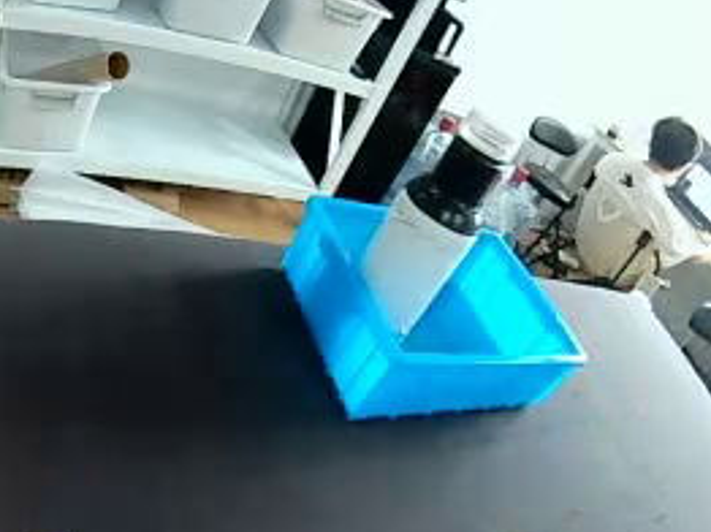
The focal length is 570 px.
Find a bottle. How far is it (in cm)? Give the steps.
Location: (430, 226)
Opposite edges: (400, 199), (471, 245)
Apparent span = sqrt((471 - 400)^2 + (245 - 199)^2) = 85 px
Real span: about 5.7 cm
Depth = focal length * real span / apparent span = 570 * 5.7 / 85 = 38.2 cm
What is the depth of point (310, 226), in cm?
42.8
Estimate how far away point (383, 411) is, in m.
0.400
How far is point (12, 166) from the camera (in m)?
1.460
